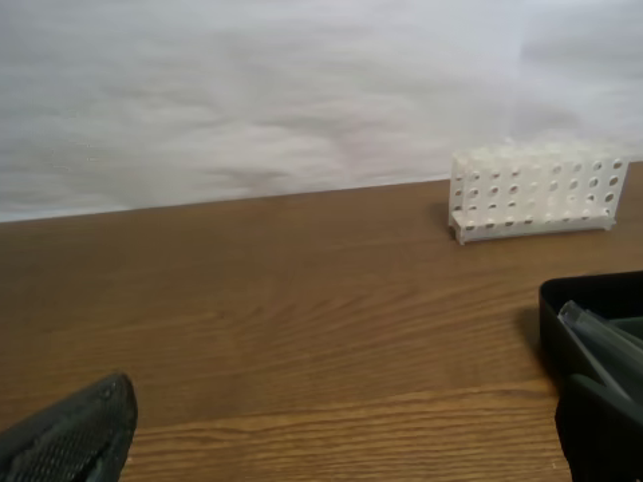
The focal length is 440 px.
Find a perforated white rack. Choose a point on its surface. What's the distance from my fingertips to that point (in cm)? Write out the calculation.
Where the fingertips would meet: pixel (343, 402), depth ≈ 9.6 cm
Perforated white rack: pixel (529, 189), depth ≈ 46.4 cm
Forward = object depth − fingertip depth = 46.4 − 9.6 = 36.8 cm
Right of the fingertips ≈ 20.0 cm
Down from the fingertips ≈ -9.2 cm
Straight-line distance = √(forward² + right² + down²) = √(36.8² + 20.0² + (-9.2)²) = 42.9 cm
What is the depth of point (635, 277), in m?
0.35
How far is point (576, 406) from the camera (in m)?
0.09
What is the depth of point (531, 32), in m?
0.56
